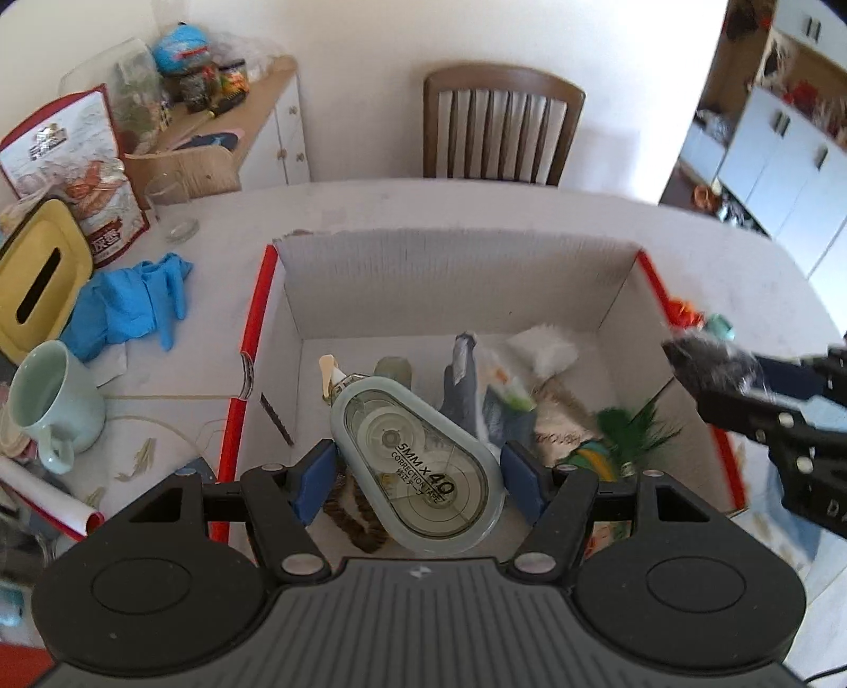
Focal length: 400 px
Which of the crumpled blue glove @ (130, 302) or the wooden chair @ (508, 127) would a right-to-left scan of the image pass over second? the crumpled blue glove
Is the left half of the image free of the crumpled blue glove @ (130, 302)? no
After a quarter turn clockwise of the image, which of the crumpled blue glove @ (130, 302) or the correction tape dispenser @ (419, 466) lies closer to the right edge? the crumpled blue glove
